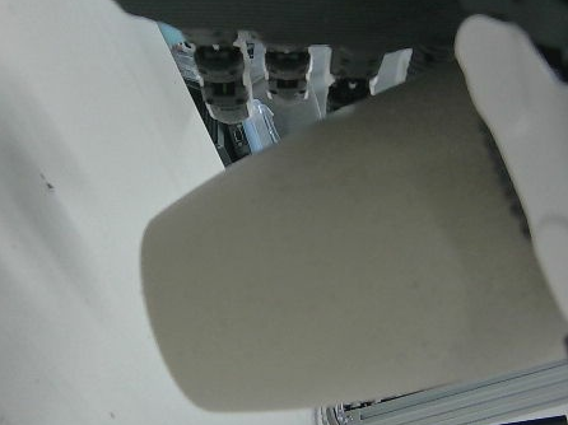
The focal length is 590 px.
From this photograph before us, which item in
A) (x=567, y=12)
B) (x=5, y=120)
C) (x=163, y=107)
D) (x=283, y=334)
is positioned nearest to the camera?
(x=567, y=12)

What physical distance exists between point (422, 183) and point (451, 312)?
0.023 metres

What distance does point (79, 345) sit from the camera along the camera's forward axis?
10.87 inches

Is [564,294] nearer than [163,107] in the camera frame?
Yes

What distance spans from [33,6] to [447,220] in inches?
11.85

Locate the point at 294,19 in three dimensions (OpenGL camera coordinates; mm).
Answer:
(2, 29, -88)

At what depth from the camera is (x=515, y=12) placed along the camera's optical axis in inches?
2.79

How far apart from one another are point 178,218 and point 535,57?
3.26 inches

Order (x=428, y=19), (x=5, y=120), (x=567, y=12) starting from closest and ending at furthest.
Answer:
(x=567, y=12)
(x=428, y=19)
(x=5, y=120)

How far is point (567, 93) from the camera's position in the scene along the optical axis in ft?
0.228

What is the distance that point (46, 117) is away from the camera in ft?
1.000

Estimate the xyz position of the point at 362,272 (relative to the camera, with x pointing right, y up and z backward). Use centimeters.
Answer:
(1.4, -1.1, -10.8)

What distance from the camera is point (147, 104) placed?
46.0 cm

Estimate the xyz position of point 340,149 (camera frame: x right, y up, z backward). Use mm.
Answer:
(11, 12, -115)

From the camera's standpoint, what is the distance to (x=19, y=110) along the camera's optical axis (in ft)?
0.929

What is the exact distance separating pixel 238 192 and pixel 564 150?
2.65 inches

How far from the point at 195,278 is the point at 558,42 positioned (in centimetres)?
8.1

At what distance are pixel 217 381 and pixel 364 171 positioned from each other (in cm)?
5.3

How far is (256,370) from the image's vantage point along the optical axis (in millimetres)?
120

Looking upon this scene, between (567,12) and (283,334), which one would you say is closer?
(567,12)

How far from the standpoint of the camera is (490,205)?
10.2 centimetres

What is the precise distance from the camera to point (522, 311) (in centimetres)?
10.3

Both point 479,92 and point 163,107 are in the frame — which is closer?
point 479,92
